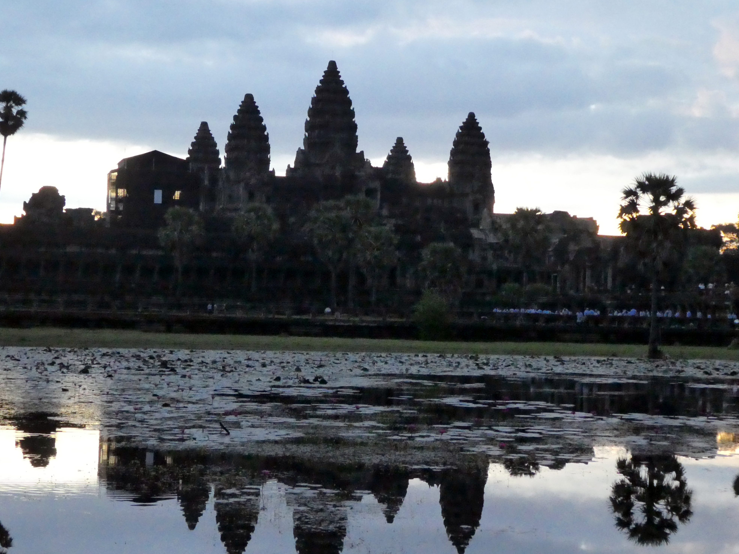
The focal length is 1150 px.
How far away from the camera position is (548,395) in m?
22.7

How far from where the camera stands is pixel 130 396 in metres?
18.9

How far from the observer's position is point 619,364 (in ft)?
126

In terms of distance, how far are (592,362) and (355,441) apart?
2653 centimetres

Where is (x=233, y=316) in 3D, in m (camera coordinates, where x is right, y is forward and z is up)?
(-7.60, 63.99, -2.18)

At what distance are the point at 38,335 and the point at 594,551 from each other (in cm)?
4103

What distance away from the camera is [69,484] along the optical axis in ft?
33.9

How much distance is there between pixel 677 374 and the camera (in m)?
32.5

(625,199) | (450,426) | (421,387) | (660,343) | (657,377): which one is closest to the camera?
(450,426)

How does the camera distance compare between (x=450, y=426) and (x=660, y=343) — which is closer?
(x=450, y=426)

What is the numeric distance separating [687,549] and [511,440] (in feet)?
19.9

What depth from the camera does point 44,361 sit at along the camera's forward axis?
93.9 feet

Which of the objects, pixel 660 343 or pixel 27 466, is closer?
pixel 27 466

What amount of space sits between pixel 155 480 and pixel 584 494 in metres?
3.98

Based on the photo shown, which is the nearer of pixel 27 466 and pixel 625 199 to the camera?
pixel 27 466

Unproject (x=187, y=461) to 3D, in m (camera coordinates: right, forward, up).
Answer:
(-1.87, 11.75, -1.90)

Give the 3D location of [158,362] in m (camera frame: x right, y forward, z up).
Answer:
(-5.36, 29.03, -2.17)

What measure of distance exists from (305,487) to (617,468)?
3.75m

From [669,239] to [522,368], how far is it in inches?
633

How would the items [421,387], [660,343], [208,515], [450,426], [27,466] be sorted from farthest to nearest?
[660,343] > [421,387] > [450,426] > [27,466] > [208,515]

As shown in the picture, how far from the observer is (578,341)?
5783 cm

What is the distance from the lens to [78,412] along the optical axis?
53.5 ft

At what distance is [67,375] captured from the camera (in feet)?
77.2
